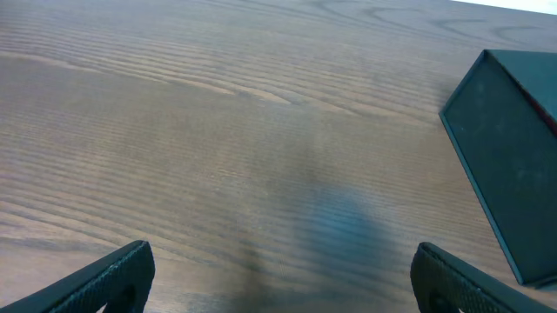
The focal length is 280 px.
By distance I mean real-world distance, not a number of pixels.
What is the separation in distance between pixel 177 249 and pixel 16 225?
0.402 ft

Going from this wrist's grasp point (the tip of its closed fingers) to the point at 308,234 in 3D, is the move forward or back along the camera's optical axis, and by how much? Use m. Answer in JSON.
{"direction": "forward", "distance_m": 0.123}

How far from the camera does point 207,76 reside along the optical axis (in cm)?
32.8

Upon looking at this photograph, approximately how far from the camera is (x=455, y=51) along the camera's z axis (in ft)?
1.305

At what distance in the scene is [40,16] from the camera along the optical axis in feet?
1.256

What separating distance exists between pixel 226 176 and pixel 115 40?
261 millimetres

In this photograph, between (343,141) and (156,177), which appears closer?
(156,177)

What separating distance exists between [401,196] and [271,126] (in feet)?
0.452

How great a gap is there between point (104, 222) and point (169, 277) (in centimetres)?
7.0

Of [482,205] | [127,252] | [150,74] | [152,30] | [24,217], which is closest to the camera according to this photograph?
[127,252]

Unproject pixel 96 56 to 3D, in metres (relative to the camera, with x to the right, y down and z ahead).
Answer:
(-0.223, -0.122, 0.338)

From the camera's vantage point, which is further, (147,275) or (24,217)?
(24,217)

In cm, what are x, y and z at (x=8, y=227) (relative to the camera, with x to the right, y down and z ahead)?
(-20.1, 5.2, 20.6)

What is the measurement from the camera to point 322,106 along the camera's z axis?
308 mm

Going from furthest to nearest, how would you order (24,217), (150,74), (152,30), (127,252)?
1. (152,30)
2. (150,74)
3. (24,217)
4. (127,252)

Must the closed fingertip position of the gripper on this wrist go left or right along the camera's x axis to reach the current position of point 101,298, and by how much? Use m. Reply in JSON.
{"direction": "left", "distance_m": 0.044}

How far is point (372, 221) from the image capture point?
0.229m

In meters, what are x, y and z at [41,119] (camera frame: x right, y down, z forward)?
(-0.232, -0.036, 0.271)

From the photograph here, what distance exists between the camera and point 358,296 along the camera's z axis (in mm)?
193

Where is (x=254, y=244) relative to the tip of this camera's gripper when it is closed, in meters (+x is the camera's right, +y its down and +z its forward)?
(-0.019, 0.032, 0.115)

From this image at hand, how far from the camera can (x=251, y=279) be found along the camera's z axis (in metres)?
0.196

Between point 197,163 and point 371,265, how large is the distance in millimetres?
165

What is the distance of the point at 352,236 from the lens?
22.0 cm

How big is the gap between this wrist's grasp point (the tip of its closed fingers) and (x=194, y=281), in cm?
12.4

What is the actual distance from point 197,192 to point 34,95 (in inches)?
8.51

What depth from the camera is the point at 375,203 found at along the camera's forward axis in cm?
23.9
